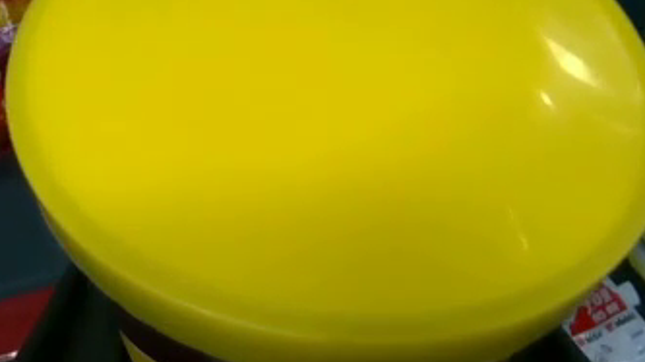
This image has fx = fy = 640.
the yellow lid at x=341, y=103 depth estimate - 8 centimetres
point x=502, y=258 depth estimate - 7 centimetres
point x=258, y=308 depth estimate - 6 centimetres
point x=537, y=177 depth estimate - 8 centimetres
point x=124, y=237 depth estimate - 7 centimetres
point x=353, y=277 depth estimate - 7 centimetres
